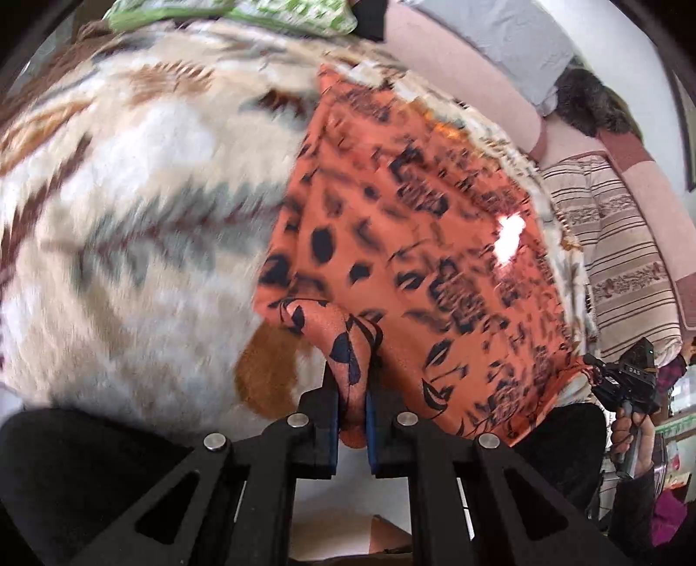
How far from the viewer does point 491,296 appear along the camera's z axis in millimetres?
258

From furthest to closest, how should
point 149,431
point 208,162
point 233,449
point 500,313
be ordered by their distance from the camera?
1. point 500,313
2. point 208,162
3. point 149,431
4. point 233,449

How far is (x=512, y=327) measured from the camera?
10.34 inches

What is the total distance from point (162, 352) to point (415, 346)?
17.0 centimetres

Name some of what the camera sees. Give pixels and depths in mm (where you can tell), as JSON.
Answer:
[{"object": "green-patterned bag", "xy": [226, 13]}, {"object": "orange floral cloth", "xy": [413, 243], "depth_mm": 225}, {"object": "leaf-print blanket", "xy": [130, 209], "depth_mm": 124}, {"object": "striped cushion", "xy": [617, 243]}]

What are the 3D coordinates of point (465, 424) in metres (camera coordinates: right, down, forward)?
(0.103, 0.109, 0.199)

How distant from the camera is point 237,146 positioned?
0.179 m

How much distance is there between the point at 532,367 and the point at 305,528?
1.997ft

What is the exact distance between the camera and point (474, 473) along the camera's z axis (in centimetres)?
5.8

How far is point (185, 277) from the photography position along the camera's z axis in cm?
13.6

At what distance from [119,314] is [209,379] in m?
0.067

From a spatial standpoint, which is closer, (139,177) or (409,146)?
(139,177)

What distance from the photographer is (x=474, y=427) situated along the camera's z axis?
0.672ft

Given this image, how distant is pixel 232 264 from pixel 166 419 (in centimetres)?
10.6

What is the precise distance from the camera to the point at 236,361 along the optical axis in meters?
0.145

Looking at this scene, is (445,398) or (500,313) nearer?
(445,398)

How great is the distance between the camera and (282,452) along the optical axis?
62 millimetres

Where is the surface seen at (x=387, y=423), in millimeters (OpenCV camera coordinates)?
(13, 39, 78)
